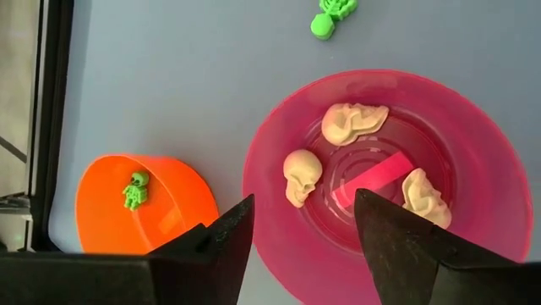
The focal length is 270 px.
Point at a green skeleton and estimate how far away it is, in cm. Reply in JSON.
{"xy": [135, 190], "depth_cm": 22.8}
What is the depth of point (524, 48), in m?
0.12
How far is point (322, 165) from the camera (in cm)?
16.8
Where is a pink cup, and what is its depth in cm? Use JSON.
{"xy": [473, 152], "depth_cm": 11.8}
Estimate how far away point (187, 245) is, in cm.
6.3
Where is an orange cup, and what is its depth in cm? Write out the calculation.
Position in the image: (101, 211)
Endpoints: (75, 204), (215, 204)
Size in the image = 215 - 75 = 140 px
Real size: about 11.2 cm
Depth = focal length * real size / size in the image = 270 * 11.2 / 140 = 21.6 cm
